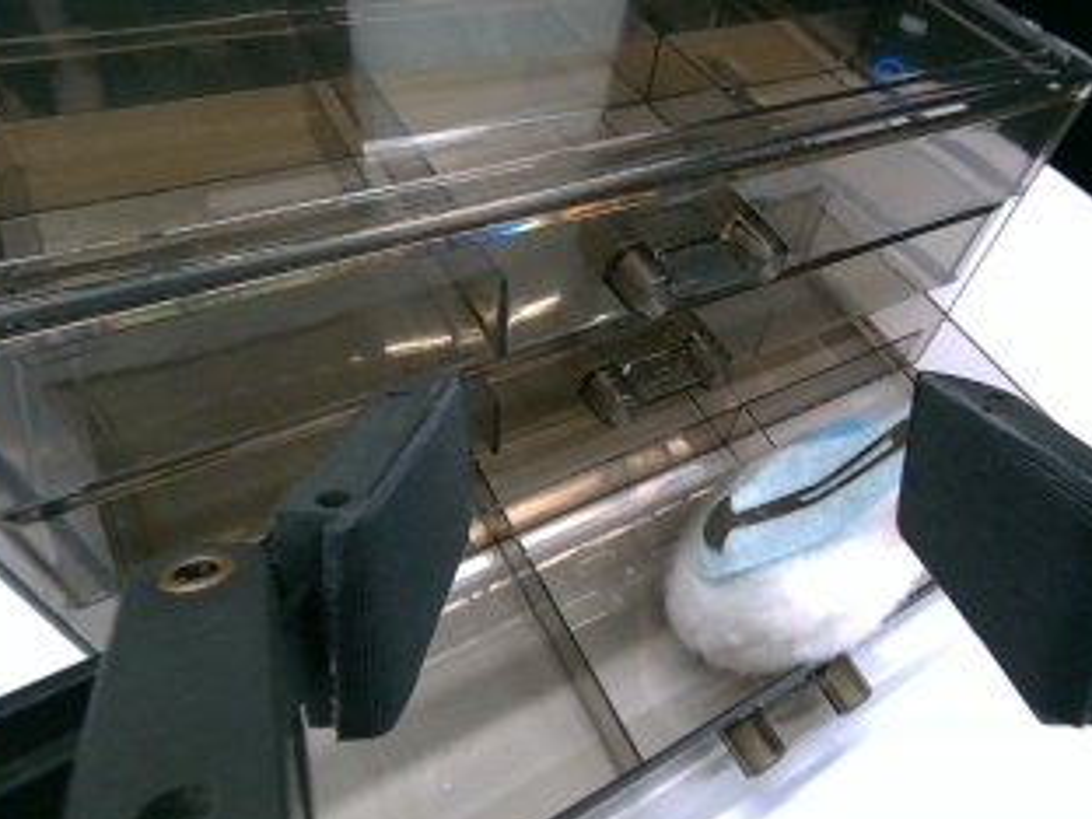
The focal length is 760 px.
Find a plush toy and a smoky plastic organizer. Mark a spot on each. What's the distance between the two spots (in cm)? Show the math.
Plush toy: at (806, 561), depth ≈ 14.4 cm
Smoky plastic organizer: at (418, 211), depth ≈ 10.9 cm
Offset across the image ≈ 8.5 cm
Depth offset = 14.4 - 10.9 = 3.5 cm
Distance = sqrt(offset across the image^2 + depth offset^2) = sqrt(8.5^2 + 3.5^2) = 9.2 cm
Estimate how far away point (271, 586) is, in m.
0.067
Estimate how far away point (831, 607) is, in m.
0.143
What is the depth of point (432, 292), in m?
0.115
